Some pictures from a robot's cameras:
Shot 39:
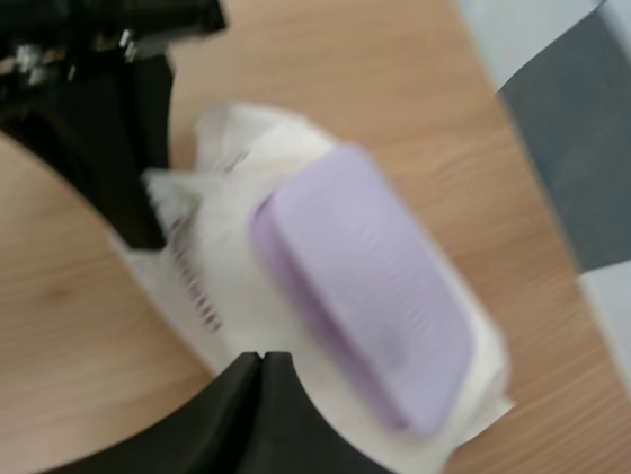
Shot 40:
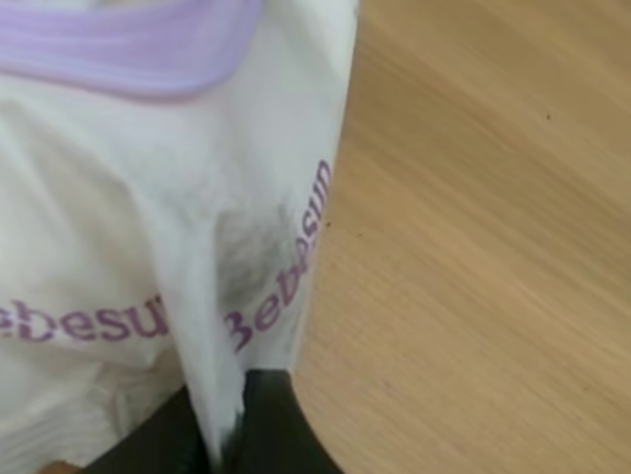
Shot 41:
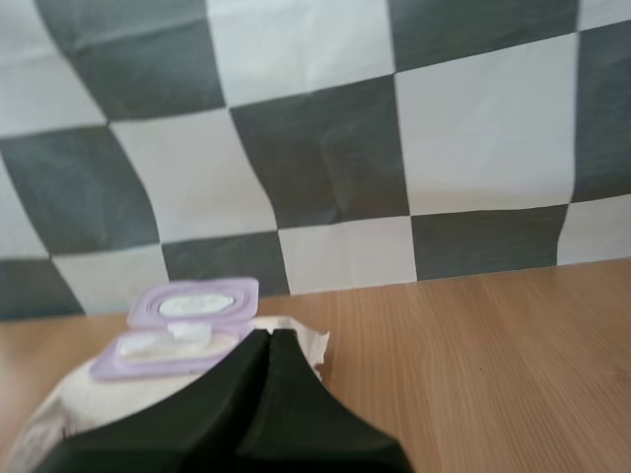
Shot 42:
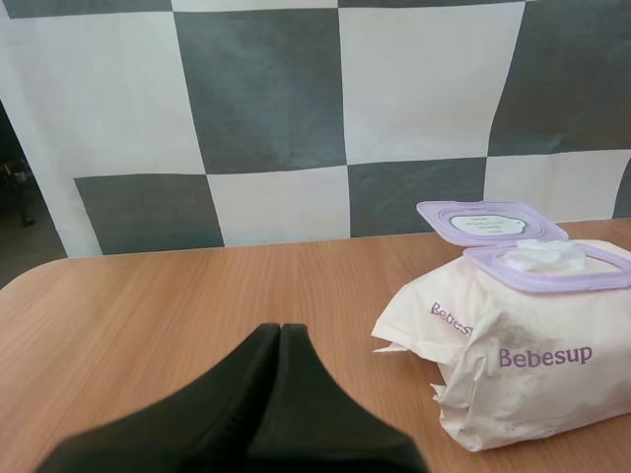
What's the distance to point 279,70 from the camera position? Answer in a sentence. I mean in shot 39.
Judging by eye, point 279,70 is 0.300 m from the camera.
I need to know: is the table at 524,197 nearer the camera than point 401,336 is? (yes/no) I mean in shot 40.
no
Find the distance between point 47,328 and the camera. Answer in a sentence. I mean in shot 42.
Point 47,328 sits 0.363 m from the camera.
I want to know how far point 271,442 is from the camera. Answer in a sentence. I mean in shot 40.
The distance between the lens and point 271,442 is 0.087 m.
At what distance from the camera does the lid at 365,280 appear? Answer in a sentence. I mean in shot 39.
Looking through the camera, the lid at 365,280 is about 0.181 m away.
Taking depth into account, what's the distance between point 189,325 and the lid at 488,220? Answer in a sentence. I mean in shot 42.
The actual distance between point 189,325 and the lid at 488,220 is close to 0.280 m.
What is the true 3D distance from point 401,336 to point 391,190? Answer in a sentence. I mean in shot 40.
The direct distance between point 401,336 and point 391,190 works out to 0.063 m.
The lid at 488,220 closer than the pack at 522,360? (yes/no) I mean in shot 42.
no
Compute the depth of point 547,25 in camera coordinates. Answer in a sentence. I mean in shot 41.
Point 547,25 is at a depth of 0.321 m.
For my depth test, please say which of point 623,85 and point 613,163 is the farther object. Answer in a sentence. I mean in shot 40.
Measured from the camera, the farther of point 623,85 and point 613,163 is point 623,85.
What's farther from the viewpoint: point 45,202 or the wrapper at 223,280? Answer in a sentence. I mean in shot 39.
For point 45,202 versus the wrapper at 223,280, the deeper object is point 45,202.
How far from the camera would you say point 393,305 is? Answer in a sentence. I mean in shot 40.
The distance from the camera to point 393,305 is 0.225 m.
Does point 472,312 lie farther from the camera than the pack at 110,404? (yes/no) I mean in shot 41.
yes
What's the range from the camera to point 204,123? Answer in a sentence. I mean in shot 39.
Measured from the camera, point 204,123 is 0.218 m away.
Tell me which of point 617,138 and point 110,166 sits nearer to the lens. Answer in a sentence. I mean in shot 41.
Between point 617,138 and point 110,166, the one that comes first in depth is point 617,138.
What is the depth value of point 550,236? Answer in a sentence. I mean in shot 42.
Looking through the camera, point 550,236 is about 0.297 m away.
